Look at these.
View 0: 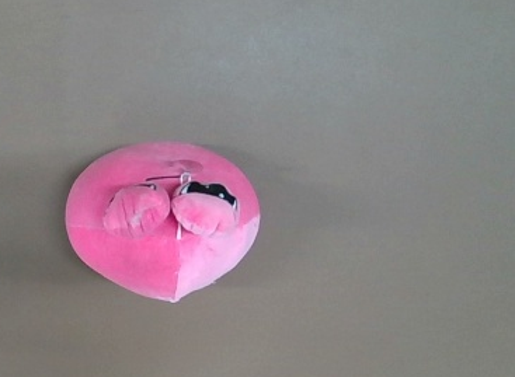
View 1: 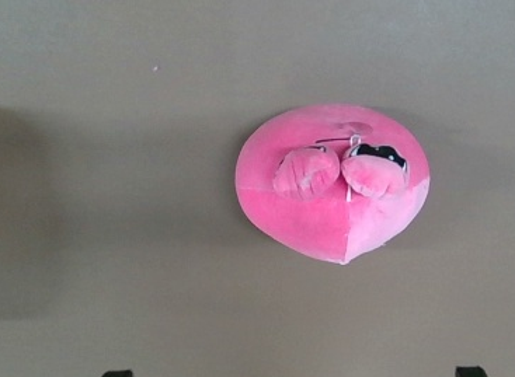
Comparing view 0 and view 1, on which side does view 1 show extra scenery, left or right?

left

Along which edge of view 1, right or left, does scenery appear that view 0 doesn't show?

left

